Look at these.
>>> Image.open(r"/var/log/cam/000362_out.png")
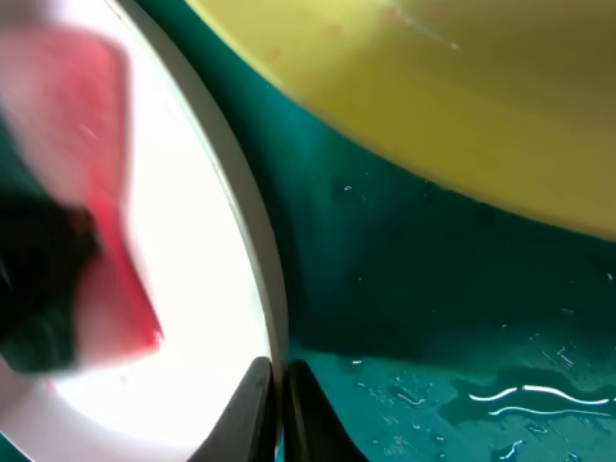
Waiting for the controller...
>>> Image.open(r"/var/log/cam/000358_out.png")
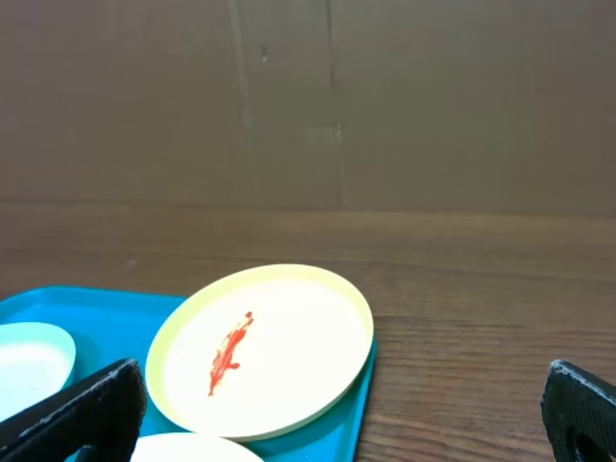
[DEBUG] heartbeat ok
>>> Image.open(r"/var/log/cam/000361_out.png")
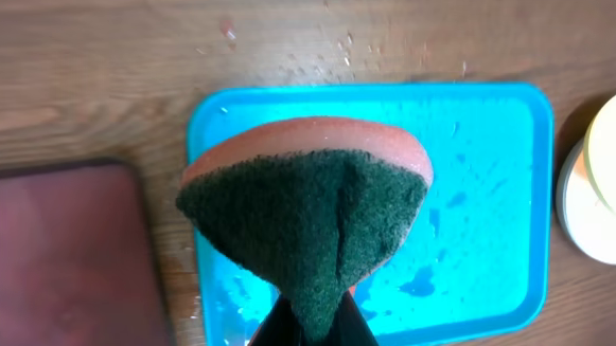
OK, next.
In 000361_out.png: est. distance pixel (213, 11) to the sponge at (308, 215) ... 33 cm
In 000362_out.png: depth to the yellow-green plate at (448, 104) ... 7 cm
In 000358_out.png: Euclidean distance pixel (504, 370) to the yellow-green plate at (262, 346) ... 21 cm
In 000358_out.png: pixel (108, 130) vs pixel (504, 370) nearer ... pixel (504, 370)
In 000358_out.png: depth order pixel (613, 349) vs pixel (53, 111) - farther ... pixel (53, 111)
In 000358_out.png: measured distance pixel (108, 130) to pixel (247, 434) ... 61 cm
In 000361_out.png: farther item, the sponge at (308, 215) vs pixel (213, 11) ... pixel (213, 11)
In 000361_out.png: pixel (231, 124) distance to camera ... 35 cm
